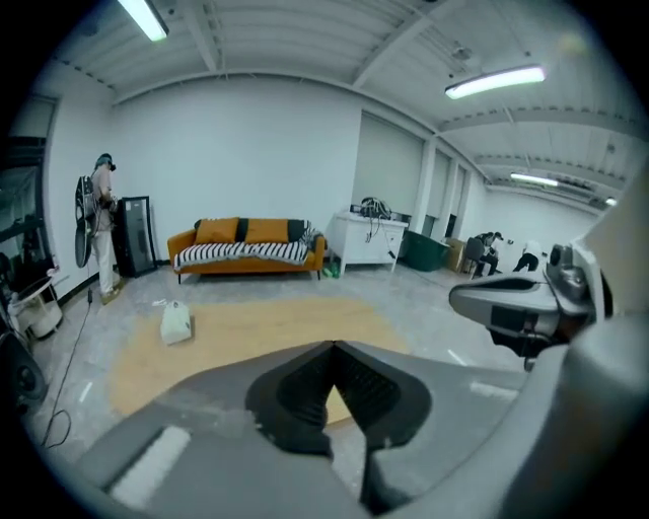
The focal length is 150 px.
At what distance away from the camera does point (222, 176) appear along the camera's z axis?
5.018 ft

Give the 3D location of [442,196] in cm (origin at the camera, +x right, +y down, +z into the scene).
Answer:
(249.8, -149.5, 273.9)

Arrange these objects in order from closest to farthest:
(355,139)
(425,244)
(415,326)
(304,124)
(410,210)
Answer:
(415,326) → (304,124) → (355,139) → (425,244) → (410,210)

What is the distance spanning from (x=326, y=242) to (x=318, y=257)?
187mm

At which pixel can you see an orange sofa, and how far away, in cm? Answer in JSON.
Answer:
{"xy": [254, 269], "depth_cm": 149.5}

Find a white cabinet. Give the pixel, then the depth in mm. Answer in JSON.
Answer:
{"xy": [367, 242], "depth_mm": 1967}

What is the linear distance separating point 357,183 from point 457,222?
2991 millimetres

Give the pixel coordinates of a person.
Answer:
[101, 218]

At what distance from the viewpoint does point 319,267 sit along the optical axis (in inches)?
66.95

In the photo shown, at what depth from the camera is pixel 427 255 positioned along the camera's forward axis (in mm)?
2276

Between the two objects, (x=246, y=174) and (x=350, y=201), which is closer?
(x=246, y=174)

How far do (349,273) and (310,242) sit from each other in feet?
2.368

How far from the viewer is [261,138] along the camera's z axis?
4.884ft

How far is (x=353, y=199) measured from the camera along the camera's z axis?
2241 mm

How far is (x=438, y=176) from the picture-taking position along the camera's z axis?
2.518m

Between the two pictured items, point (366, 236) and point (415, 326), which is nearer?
point (415, 326)

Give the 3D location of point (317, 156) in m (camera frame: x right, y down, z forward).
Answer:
(-0.143, -1.433, 1.786)

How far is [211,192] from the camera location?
5.085ft

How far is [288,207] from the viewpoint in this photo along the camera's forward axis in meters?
1.942

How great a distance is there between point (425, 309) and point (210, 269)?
2.285 meters
